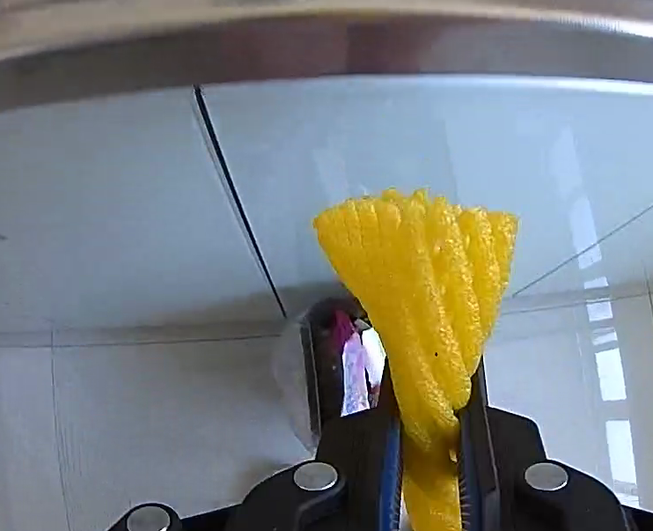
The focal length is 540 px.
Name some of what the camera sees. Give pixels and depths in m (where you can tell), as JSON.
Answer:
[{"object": "yellow foam fruit net", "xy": [426, 285]}, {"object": "plastic liner", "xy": [321, 357], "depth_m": 0.606}]

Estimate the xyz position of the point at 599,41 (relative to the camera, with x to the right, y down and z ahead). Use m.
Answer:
(0.099, -0.084, 0.170)

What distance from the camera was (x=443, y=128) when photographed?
0.926 feet

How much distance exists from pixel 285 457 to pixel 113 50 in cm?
80.3

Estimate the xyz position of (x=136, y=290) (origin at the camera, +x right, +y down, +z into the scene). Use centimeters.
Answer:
(-22.9, 3.1, 62.3)

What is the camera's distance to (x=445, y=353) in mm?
94

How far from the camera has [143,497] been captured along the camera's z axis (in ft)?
2.79

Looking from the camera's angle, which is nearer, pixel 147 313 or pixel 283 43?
pixel 283 43

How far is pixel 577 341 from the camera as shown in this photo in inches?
36.03

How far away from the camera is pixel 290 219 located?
1.347 feet

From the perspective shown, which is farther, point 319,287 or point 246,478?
point 246,478

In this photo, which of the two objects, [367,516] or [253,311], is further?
[253,311]

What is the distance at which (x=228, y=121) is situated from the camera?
261mm

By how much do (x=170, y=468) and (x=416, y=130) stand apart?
78.4 cm

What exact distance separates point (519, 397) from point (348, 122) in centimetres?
76.4

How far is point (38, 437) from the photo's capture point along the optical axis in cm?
87.2

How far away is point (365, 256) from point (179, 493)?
2.924ft

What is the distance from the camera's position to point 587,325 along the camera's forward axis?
0.92 m
